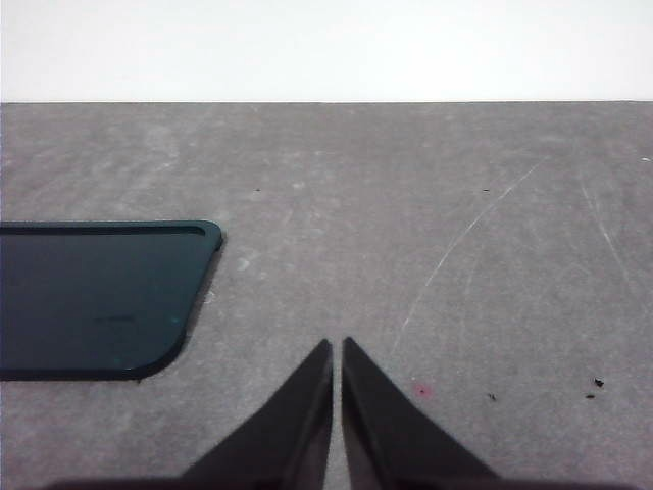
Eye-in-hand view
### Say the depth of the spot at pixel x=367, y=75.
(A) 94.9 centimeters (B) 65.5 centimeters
B

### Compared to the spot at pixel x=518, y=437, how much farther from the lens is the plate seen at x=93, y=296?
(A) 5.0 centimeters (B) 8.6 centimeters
B

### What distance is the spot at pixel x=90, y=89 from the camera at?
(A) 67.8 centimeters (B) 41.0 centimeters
A

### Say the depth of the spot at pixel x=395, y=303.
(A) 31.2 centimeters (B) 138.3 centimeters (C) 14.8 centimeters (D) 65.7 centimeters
A

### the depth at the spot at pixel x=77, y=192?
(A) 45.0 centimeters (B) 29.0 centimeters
A

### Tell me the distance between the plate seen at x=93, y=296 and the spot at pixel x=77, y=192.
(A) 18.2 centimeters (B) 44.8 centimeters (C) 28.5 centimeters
A

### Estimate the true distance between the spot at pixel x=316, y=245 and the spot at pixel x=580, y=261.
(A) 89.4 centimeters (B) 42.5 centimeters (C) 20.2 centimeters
C

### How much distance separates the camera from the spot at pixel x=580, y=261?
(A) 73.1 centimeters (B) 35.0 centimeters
B

